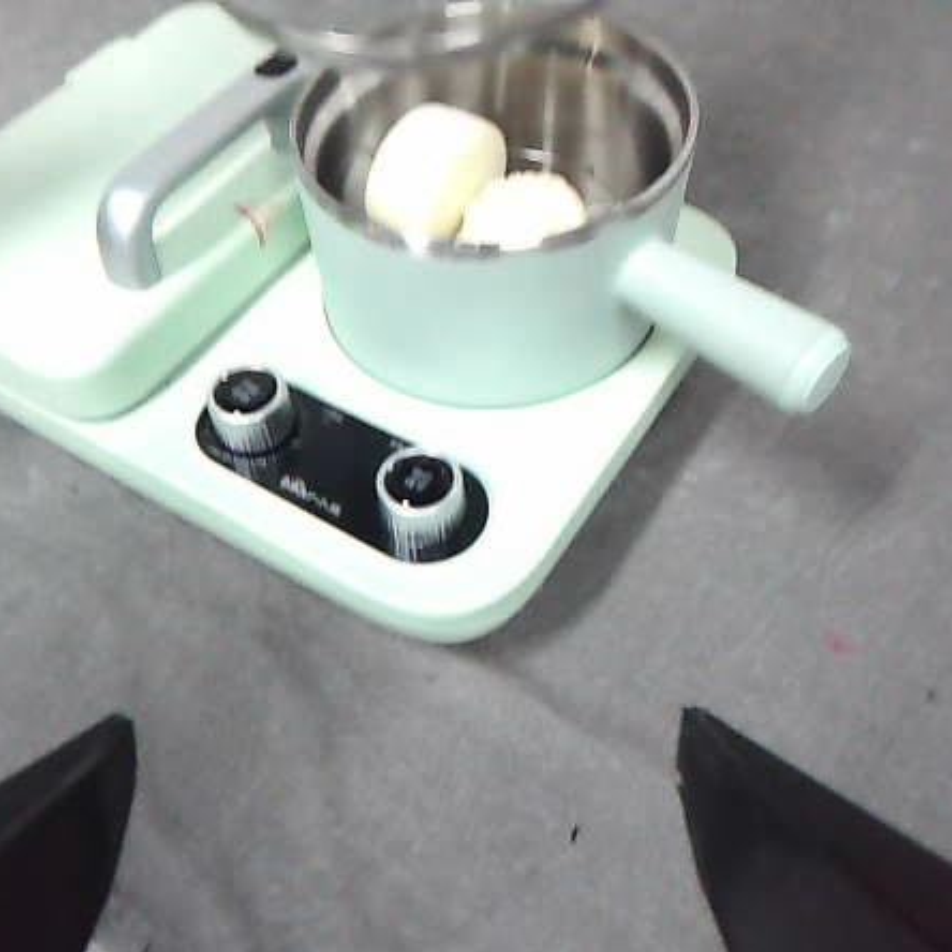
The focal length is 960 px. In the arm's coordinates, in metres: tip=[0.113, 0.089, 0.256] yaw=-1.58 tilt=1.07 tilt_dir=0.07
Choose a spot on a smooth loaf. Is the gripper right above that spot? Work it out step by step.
Smooth loaf: at (432, 174)
Spot straight below the gripper: below the picture
Gap right in the picture ≈ -0.004 m
Gap up in the picture ≈ 0.297 m
Picture right, in the arm's axes = (cos(yaw), sin(yaw)) = (cos(-1.58), sin(-1.58)) = (-0.009, -1.000)
Picture up, in the arm's axes = (-sin(yaw), cos(yaw)) = (1.000, -0.009)
Move = gap right × picture right + gap up × picture up = -0.004 × (-0.009, -1.000) + 0.297 × (1.000, -0.009) = (0.297, 0.001) m
Target = tip + move = (0.113, 0.089) + (0.297, 0.001) = (0.410, 0.090) m
Length of the move = √(0.297² + 0.001²) = 0.297 m
Lined up (within 0.02 m)? 0.297 ≥ 0.02, so no
